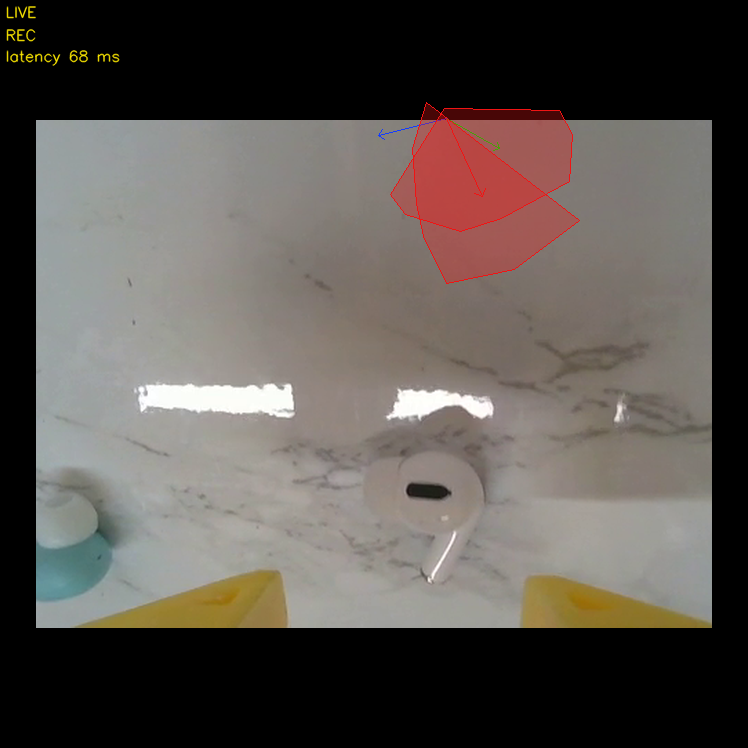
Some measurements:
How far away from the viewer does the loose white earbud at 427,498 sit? Approximately 4.2 inches.
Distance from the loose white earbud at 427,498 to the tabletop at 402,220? Best guess: 2.1 inches.
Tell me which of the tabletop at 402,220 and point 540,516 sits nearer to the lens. I'd say the tabletop at 402,220.
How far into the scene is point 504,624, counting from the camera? Looks like 4.8 inches.
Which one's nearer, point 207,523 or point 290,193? The nearer one is point 290,193.
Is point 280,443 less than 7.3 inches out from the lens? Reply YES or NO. YES
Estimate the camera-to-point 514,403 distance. The depth is 3.8 inches.
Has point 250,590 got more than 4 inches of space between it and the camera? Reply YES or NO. NO
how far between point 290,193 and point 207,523 About 3.0 inches.
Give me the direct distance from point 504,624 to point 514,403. I'd say 2.3 inches.
